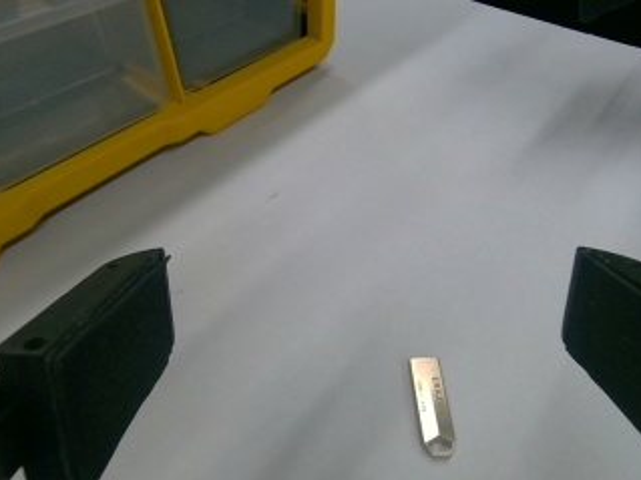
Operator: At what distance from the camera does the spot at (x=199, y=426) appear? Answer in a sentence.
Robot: The depth is 16.4 centimeters.
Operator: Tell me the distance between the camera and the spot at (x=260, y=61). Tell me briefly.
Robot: Looks like 30.0 centimeters.
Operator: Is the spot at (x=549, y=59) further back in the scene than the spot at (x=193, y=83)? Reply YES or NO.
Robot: YES.
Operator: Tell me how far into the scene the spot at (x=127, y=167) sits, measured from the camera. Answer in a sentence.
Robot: Its depth is about 26.2 centimeters.
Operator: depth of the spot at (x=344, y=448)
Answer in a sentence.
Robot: It's roughly 16.0 centimeters from the lens.
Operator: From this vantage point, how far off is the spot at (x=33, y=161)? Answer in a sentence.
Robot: I'd say 21.6 centimeters.
